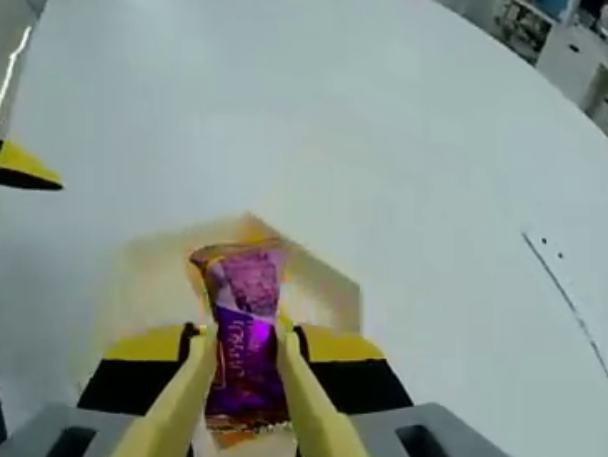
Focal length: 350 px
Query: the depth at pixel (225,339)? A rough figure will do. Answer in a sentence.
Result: The range from the camera to pixel (225,339) is 127 millimetres.
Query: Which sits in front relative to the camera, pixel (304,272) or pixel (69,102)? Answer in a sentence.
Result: The nearer to the camera, of pixel (304,272) and pixel (69,102), is pixel (304,272).
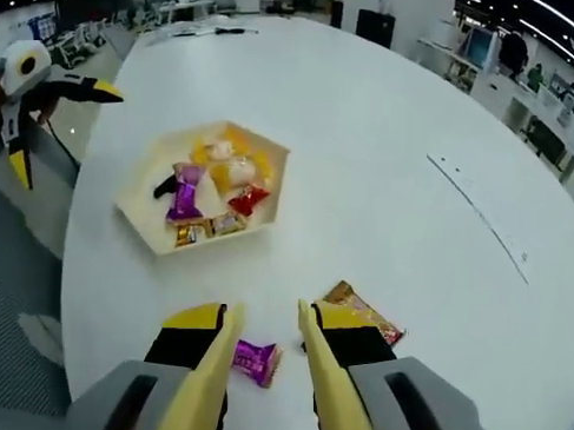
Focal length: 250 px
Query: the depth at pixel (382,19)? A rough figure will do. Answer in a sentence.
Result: The range from the camera to pixel (382,19) is 1859 millimetres.
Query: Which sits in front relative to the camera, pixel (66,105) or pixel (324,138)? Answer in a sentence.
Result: The nearer to the camera, of pixel (66,105) and pixel (324,138), is pixel (324,138).
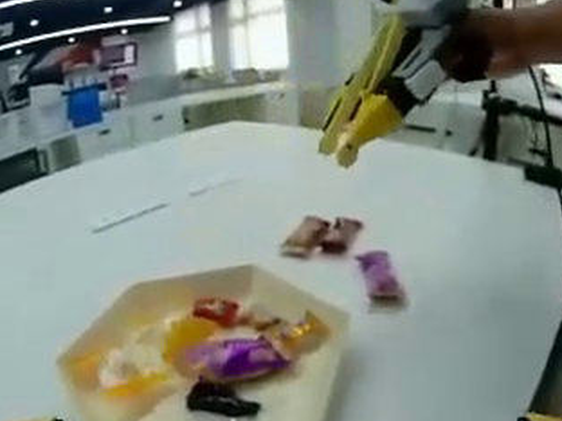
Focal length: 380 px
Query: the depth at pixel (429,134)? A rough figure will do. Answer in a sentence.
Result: The range from the camera to pixel (429,134) is 4555 millimetres.
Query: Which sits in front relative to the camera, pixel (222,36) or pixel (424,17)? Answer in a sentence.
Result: The nearer to the camera, of pixel (222,36) and pixel (424,17), is pixel (424,17).
